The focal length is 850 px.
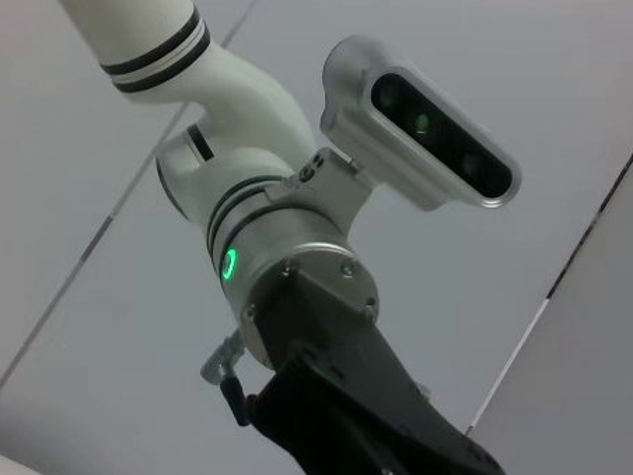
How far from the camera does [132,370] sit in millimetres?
792

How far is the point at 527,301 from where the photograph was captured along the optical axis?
913 millimetres

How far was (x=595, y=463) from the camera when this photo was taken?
0.810m

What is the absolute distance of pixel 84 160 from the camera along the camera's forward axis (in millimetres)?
759

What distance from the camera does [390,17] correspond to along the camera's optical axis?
836 millimetres

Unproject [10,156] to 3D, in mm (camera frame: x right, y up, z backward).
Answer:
(-267, 71, -739)

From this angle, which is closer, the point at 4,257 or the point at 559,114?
the point at 4,257

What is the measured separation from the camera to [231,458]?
83.0 cm

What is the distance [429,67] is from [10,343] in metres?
0.478

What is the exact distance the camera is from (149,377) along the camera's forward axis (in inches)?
31.39

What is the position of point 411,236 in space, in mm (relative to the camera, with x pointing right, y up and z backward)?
(96, 1, -865)

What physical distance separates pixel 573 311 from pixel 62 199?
528 mm

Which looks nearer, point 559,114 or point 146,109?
point 146,109

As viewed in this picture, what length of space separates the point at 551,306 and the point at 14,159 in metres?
0.562

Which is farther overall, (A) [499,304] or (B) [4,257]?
(A) [499,304]

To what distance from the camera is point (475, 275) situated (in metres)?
0.891

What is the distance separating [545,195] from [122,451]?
0.504 meters

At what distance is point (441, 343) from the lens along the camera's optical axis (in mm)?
887

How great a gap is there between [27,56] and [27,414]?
0.318 metres

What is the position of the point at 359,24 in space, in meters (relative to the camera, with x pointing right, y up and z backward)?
(0.041, 0.207, -0.826)

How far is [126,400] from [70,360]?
6.4cm
